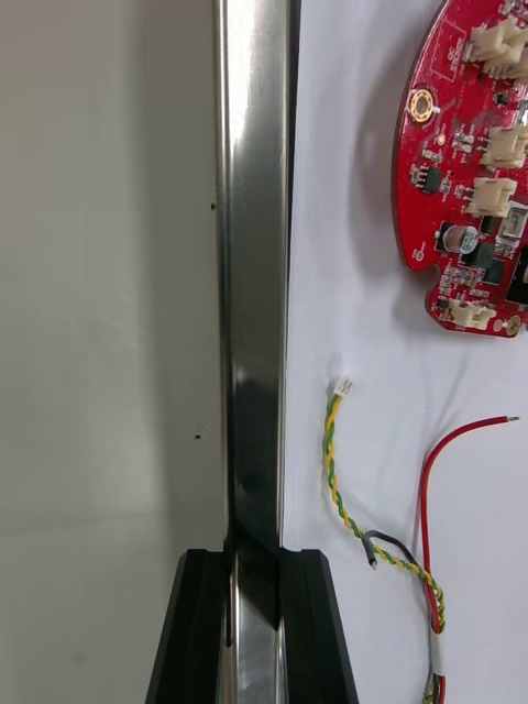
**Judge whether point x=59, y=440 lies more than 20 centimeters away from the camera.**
Nope.

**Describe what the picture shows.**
Black gripper fingers are at the bottom by a shiny metal strip, with a pale flat surface on the left and some wires and a red electronic part on a white surface to the right.

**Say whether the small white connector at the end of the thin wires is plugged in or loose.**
Loose, not plugged in.

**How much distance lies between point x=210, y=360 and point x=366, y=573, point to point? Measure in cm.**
11.8 centimeters.

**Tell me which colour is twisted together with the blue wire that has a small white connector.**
No blue wire; it's green and yellow.

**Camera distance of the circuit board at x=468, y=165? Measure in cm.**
13.1 centimeters.

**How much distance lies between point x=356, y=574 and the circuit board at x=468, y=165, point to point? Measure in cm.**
15.8 centimeters.

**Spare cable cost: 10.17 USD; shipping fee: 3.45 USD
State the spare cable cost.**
10.17 USD

